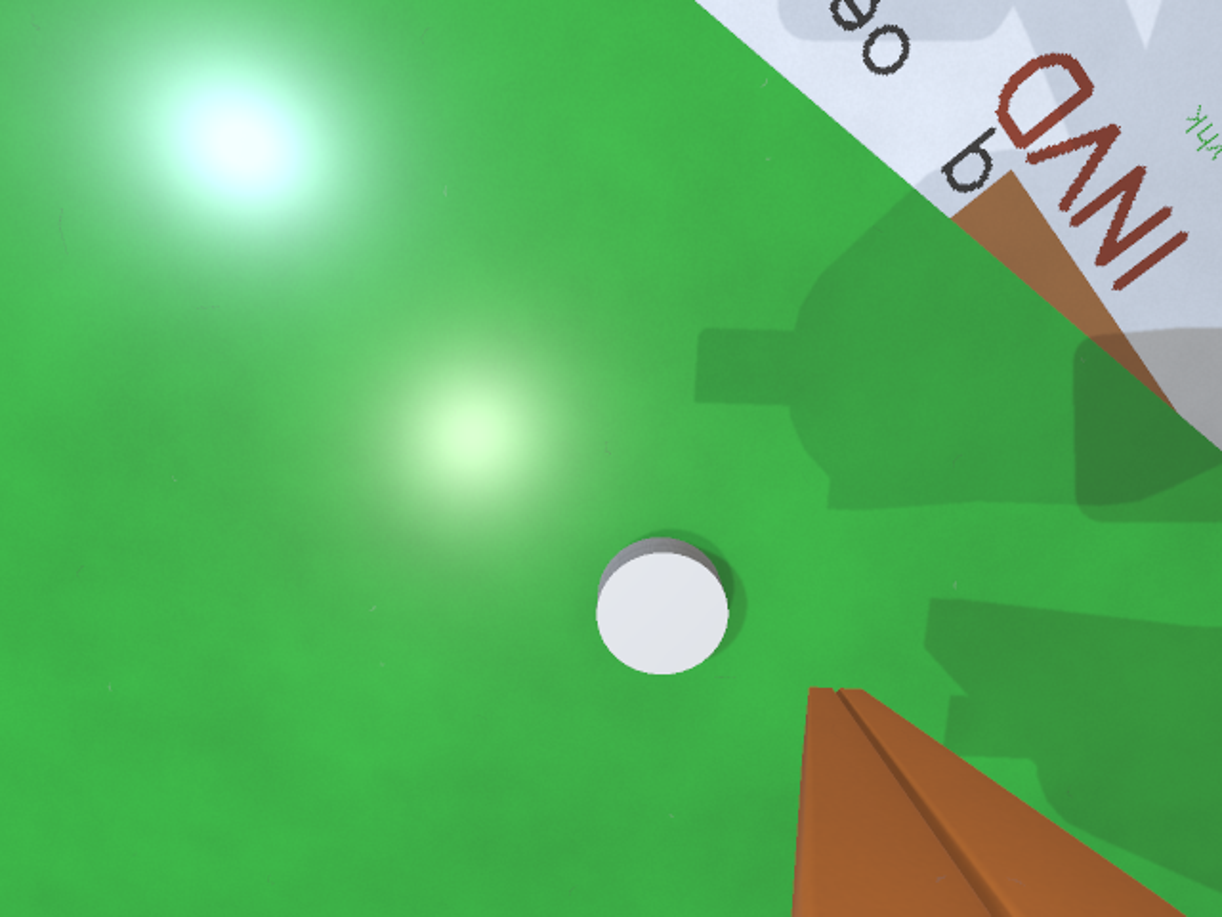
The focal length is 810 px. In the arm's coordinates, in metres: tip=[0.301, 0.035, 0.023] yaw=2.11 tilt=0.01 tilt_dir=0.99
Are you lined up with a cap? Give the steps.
Cap: pixel (661, 606)
Going straight down, the gripper lands at: (749, 544)
Offset right in the image ~ -0.022 m
Offset up in the image ~ -0.012 m
Image right, in the arm's axes = (cos(yaw), sin(yaw)) = (cos(2.11), sin(2.11)) = (-0.513, 0.858)
Image up, in the arm's axes = (-sin(yaw), cos(yaw)) = (-0.858, -0.513)
Move = offset right * image right + offset up * image up = -0.022 * (-0.513, 0.858) + (-0.012) * (-0.858, -0.513) = (0.022, -0.013) m
Goal = tip + move = (0.301, 0.035) + (0.022, -0.013) = (0.323, 0.022) m
Length of the move = sqrt(0.022**2 + (-0.013)**2) = 0.026 m
Lined up (within 0.02 m)? 0.026 >= 0.02, so no
